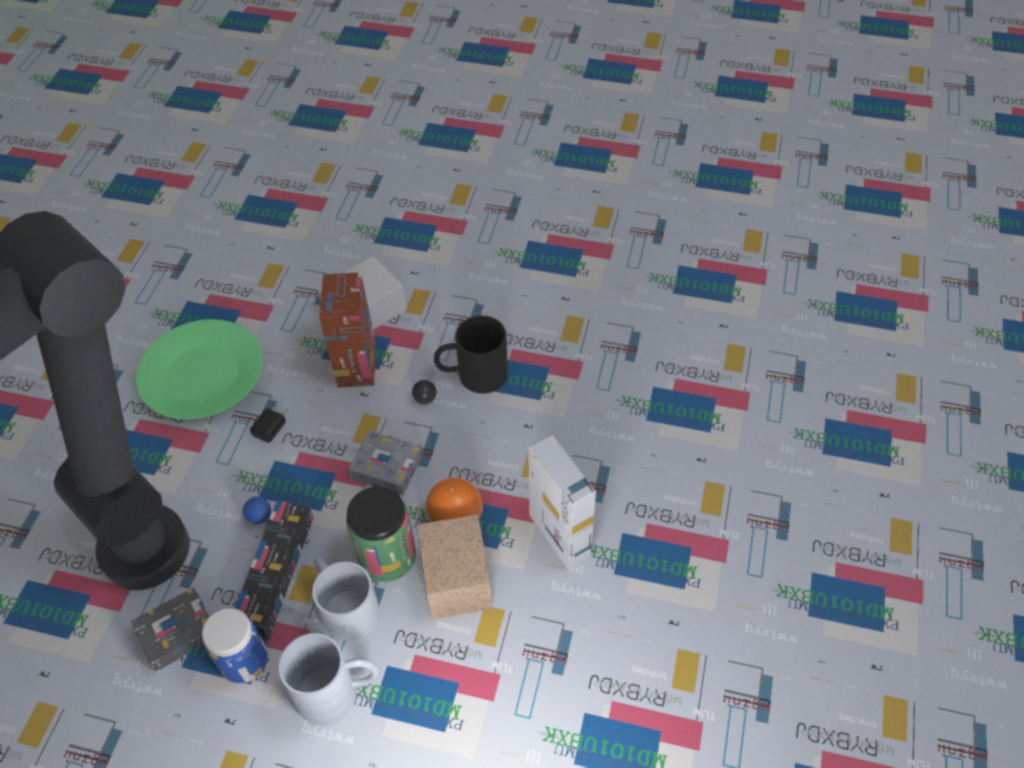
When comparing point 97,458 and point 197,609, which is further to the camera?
point 197,609

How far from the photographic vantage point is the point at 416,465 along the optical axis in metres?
1.54

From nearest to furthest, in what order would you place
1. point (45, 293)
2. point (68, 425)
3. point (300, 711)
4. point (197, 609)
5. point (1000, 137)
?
point (45, 293), point (68, 425), point (300, 711), point (197, 609), point (1000, 137)

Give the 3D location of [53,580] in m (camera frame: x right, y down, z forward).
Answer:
(-0.642, 0.275, 1.452)

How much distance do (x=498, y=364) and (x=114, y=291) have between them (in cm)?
63.5

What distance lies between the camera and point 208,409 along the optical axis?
1603 mm

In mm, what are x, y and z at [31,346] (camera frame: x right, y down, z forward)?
(-790, -62, 1705)

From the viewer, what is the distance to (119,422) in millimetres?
1240

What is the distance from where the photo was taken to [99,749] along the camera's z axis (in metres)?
1.31

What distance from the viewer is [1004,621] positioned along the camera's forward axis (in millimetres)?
1383

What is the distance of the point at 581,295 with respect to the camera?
174.3cm

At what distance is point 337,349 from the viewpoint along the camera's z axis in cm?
156.2

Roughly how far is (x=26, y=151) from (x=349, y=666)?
130.1 centimetres

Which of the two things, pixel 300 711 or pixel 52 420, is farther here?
pixel 52 420

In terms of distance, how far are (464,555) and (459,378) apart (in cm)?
36.1

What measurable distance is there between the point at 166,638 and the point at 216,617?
116 millimetres

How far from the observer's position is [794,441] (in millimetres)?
1560
